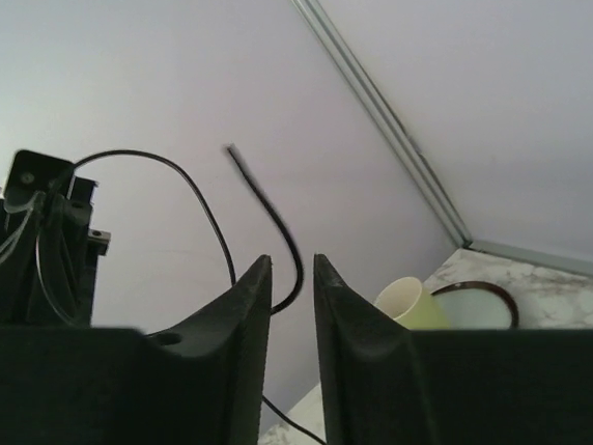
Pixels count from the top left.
In camera coordinates, point x=574, y=294 has a depth of 54.8 cm.
The distance from point x=114, y=68 to point x=574, y=294 is 77.2 cm.
Point x=114, y=68 has a depth from the camera of 66.2 cm.
From where the picture was taken, point x=175, y=318 is about 71.8 cm away.
The camera sees point x=308, y=178 at a depth of 76.9 cm.
Point x=375, y=421 lies at roughly 5.3 cm from the camera.
